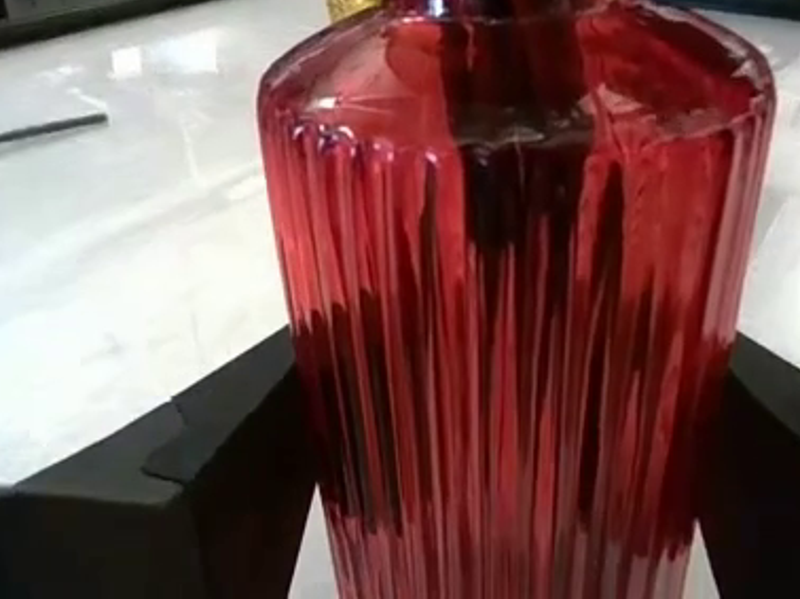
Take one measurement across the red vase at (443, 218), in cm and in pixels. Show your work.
True span ≈ 5.1 cm
Edges: (274, 218), (754, 218)
Span in the image = 754 - 274 = 480 px
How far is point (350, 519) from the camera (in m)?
0.089
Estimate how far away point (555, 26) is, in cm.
6.8
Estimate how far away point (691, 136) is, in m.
0.061
